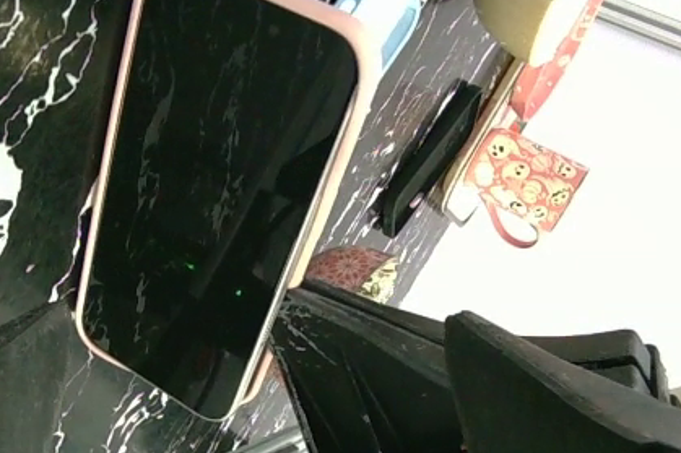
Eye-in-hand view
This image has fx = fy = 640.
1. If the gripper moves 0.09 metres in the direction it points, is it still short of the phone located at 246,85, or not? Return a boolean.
False
